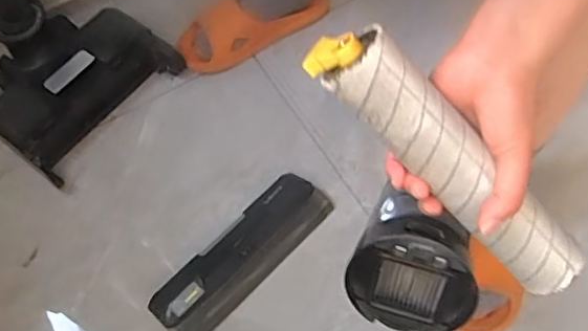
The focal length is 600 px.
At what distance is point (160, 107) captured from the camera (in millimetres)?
873

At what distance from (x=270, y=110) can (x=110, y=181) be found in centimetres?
24.6

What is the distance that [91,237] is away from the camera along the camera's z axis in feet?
2.55

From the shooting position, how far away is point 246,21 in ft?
2.94

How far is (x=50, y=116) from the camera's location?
2.650ft

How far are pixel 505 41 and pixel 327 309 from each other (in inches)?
17.68

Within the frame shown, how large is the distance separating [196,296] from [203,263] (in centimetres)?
4.6

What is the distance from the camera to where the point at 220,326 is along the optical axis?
730mm

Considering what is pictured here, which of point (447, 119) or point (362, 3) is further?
point (362, 3)

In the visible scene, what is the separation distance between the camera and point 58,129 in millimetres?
822

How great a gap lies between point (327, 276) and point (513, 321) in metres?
0.22

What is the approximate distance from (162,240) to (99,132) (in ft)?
0.68

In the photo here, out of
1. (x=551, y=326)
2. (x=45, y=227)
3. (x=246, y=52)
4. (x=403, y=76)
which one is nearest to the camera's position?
(x=403, y=76)

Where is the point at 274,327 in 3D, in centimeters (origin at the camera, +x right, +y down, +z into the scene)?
(-2.4, 19.5, 73.0)

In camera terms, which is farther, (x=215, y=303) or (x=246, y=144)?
(x=246, y=144)

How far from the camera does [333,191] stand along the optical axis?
806 millimetres

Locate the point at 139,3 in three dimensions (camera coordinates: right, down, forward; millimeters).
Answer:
(-258, -272, 1001)

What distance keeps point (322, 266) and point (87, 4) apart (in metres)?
0.58

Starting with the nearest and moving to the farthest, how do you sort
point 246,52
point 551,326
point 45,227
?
point 551,326, point 45,227, point 246,52

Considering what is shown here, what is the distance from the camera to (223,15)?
88.9cm

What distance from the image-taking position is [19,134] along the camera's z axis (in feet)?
2.60

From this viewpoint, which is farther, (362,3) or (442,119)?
(362,3)

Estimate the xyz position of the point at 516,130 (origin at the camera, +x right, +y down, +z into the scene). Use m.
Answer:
(0.141, -0.022, 0.387)
